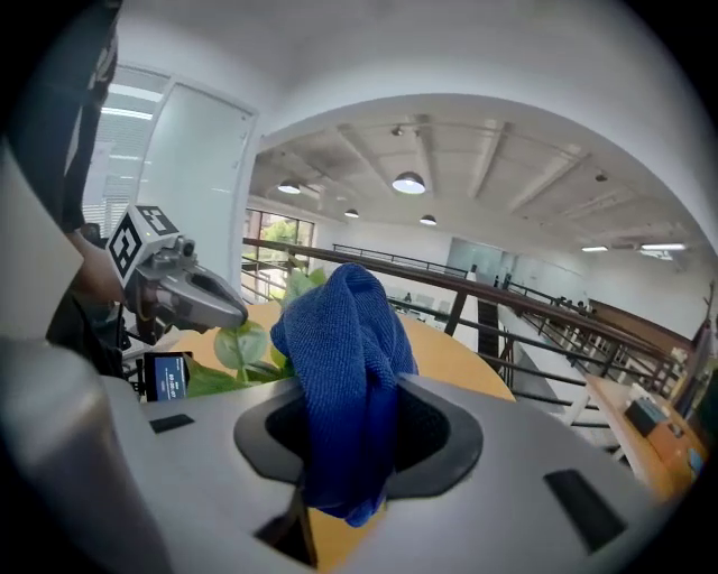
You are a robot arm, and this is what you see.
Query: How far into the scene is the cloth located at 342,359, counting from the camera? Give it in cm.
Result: 8.0
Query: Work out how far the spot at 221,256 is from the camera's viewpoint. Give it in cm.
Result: 143.7
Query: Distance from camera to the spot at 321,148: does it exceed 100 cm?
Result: Yes.
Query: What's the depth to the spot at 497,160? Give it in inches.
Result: 99.7
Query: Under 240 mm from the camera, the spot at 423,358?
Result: No.
